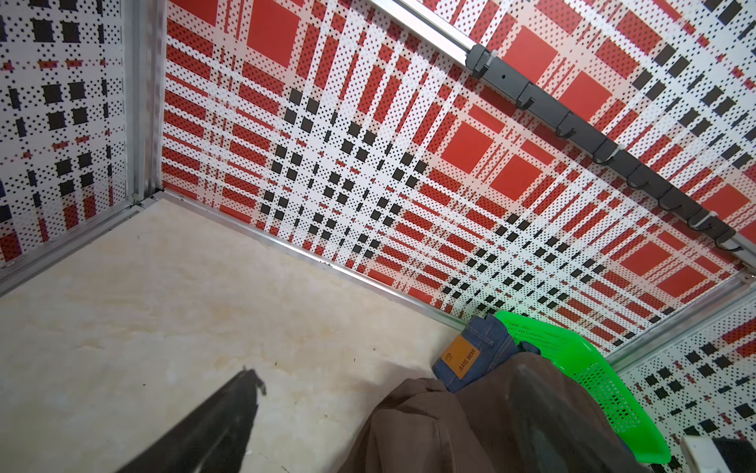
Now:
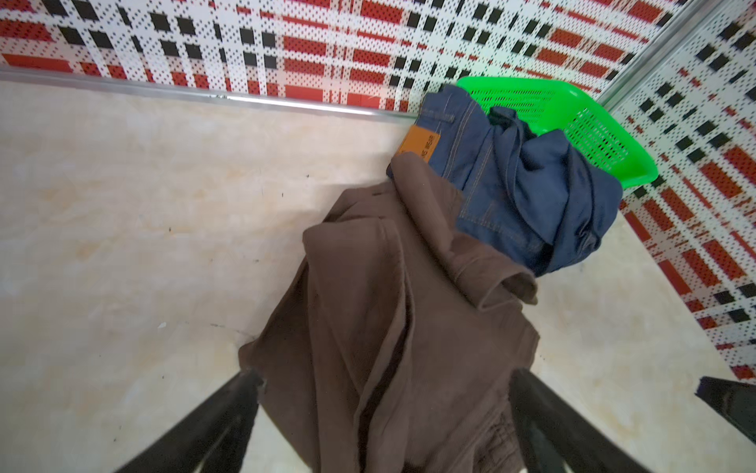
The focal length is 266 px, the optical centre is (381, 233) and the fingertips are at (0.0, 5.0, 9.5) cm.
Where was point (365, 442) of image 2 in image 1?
out of view
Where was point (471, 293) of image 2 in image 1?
out of view
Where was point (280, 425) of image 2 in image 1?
out of view
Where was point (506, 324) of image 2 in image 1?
out of view
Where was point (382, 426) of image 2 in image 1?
out of view
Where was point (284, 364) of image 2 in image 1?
out of view
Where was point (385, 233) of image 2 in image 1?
[440, 436]
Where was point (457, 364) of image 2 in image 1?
out of view
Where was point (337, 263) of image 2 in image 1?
[403, 454]
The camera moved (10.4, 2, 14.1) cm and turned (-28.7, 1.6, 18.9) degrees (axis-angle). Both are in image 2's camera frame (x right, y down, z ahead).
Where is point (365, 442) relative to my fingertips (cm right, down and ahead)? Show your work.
Same point in image 1: out of view, so can't triangulate
Estimated depth ≈ 15.4 cm
Right of the camera ≈ -0.9 cm
Down from the camera ≈ 11.3 cm
Offset = (right, down, depth) - fingertips = (-0.9, 11.3, 15.4) - (0.0, 5.0, 9.5) = (-0.9, 6.3, 5.9) cm
Between the fingers? no
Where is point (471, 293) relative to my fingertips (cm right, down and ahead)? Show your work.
Same point in image 1: out of view, so can't triangulate
Estimated depth ≈ 22.4 cm
Right of the camera ≈ 7.6 cm
Down from the camera ≈ 4.7 cm
Offset = (right, down, depth) - fingertips = (7.6, 4.7, 22.4) - (0.0, 5.0, 9.5) = (7.6, -0.3, 12.9) cm
Between the fingers? no
